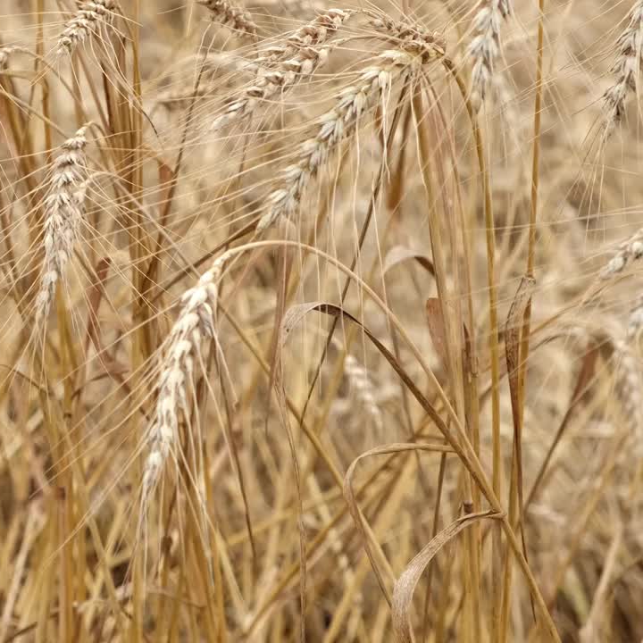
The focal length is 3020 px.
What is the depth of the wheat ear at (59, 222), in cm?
115.1
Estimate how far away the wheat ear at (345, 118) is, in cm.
115.5
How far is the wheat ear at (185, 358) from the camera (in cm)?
109.2
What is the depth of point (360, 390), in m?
1.359
